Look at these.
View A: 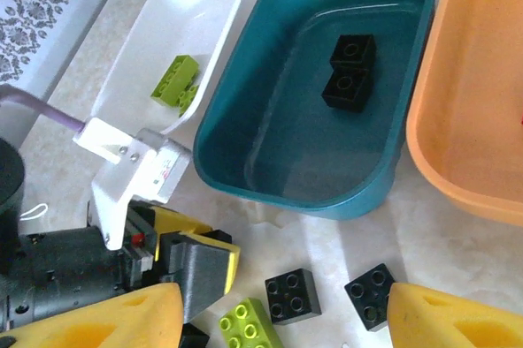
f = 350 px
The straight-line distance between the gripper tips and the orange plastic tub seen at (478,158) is 209 millimeters.
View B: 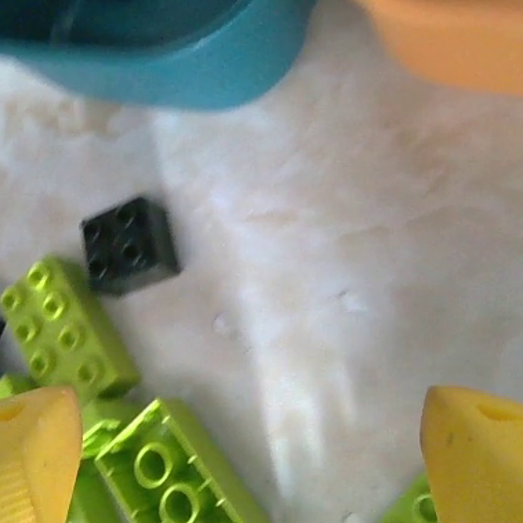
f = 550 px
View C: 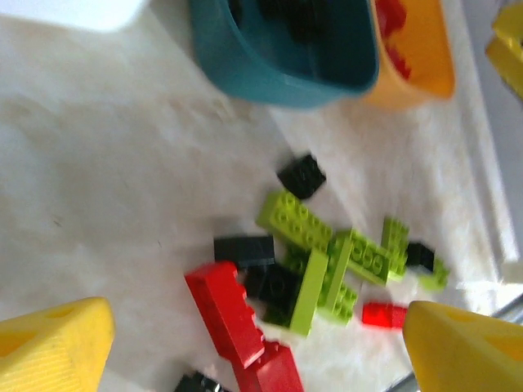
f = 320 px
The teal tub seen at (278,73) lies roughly 165 millimeters from the fingertips.
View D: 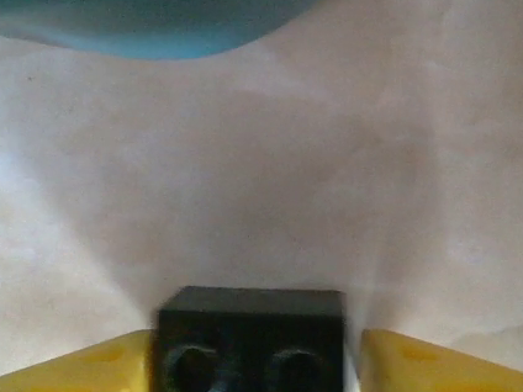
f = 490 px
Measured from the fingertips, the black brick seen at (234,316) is 19 millimeters away.
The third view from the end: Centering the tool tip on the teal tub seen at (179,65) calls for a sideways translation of 23 millimeters left.
